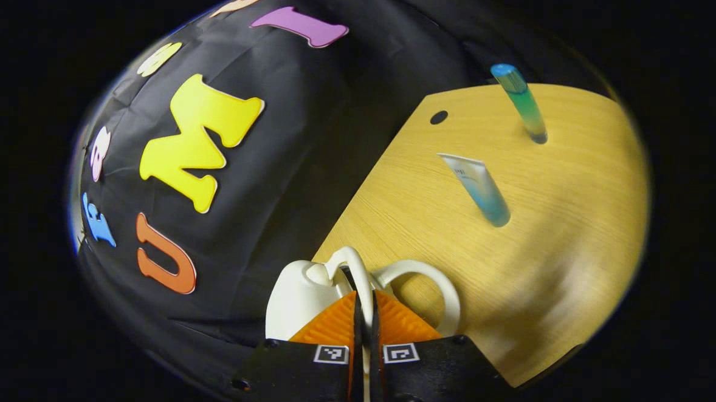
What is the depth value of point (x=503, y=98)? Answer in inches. 10.3
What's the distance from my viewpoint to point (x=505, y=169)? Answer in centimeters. 22.1
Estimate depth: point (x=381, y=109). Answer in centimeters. 43.9
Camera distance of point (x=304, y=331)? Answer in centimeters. 7.8
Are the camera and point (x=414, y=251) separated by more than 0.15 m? Yes.
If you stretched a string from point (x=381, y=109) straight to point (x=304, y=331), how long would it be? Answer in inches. 20.0
